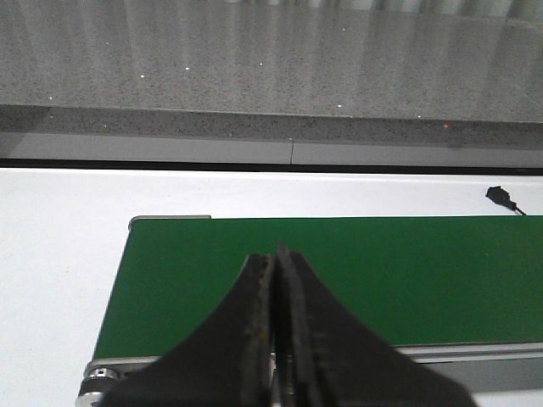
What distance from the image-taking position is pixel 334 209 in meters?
0.553

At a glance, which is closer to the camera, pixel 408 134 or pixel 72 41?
pixel 408 134

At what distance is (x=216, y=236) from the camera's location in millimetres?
401

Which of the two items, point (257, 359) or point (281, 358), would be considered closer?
point (257, 359)

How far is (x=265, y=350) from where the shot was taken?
0.237ft

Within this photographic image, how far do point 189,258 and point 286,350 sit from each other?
28.6 cm

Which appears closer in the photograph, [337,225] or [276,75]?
[337,225]

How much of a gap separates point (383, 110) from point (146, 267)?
0.389 meters

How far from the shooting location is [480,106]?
61.6 centimetres

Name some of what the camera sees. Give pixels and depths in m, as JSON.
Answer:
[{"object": "small black connector", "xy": [501, 197], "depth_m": 0.581}, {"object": "belt", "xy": [407, 271], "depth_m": 0.375}, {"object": "white table", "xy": [59, 255], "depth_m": 0.457}]

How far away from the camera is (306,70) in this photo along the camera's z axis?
70.2 cm

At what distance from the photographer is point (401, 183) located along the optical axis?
0.612 m

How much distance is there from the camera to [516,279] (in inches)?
14.68

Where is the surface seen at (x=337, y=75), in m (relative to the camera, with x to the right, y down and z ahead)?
(0.107, -0.180, 0.688)

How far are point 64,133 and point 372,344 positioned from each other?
0.589 m

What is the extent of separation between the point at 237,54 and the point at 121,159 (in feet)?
0.943

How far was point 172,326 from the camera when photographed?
0.317m

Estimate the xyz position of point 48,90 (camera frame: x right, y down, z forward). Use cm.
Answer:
(-30.7, -13.0, 57.6)
